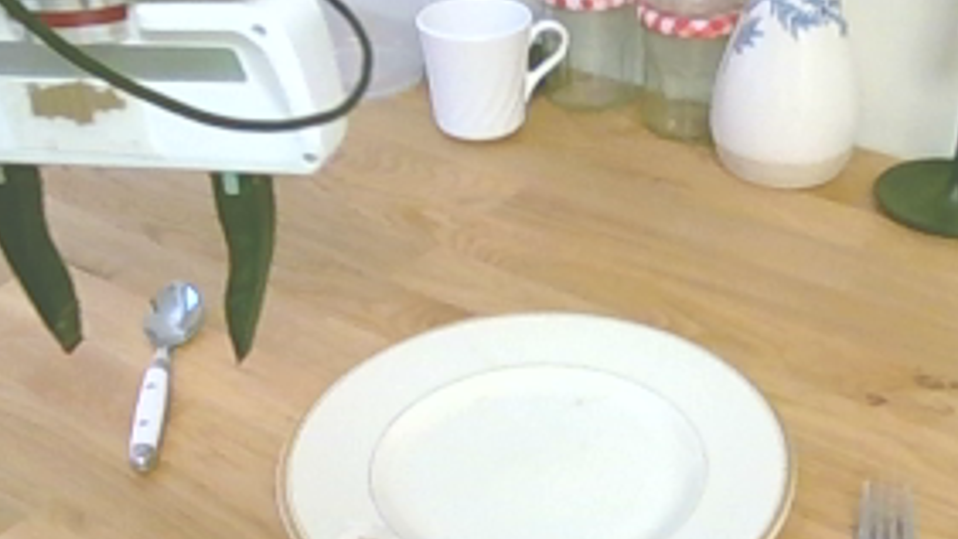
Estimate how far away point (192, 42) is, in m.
0.54
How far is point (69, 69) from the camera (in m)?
0.55
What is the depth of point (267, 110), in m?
0.55
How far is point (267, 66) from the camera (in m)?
0.53
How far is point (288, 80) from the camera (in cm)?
53.2
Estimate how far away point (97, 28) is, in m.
0.53
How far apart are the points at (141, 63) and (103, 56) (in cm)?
1.6
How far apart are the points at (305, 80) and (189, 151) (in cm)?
6.5
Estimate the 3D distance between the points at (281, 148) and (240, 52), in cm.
4.1
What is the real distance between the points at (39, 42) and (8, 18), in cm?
1.5
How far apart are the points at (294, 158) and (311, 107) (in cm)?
2.5
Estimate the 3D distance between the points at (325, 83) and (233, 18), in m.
0.05
